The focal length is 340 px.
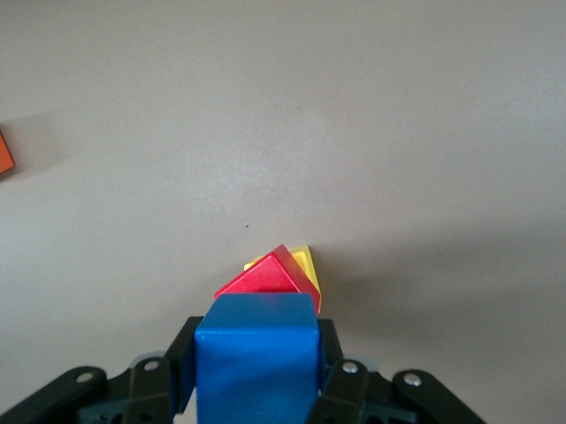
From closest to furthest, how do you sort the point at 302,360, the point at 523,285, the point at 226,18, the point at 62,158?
the point at 302,360, the point at 523,285, the point at 226,18, the point at 62,158

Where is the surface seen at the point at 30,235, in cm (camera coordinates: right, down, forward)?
(-25.6, 2.2, 34.1)

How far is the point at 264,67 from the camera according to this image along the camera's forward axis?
0.310 meters

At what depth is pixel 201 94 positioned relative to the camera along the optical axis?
317mm

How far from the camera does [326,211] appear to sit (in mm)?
306

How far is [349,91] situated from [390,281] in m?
0.171

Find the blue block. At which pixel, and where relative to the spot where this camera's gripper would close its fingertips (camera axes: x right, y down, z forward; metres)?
(257, 358), offset (0.000, -0.002, -0.028)

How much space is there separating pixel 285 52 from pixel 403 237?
0.196 metres

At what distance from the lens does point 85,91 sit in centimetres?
33.1

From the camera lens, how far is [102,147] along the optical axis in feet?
1.082

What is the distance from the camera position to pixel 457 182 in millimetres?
292

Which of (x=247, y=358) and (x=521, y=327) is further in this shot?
(x=521, y=327)

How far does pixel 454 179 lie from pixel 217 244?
0.711ft

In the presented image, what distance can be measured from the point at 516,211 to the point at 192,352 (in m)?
0.283

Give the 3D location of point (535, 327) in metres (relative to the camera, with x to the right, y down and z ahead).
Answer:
(0.211, 0.096, 0.286)

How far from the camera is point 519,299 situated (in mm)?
288

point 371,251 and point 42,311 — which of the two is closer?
point 371,251

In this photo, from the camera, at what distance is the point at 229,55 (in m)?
0.313
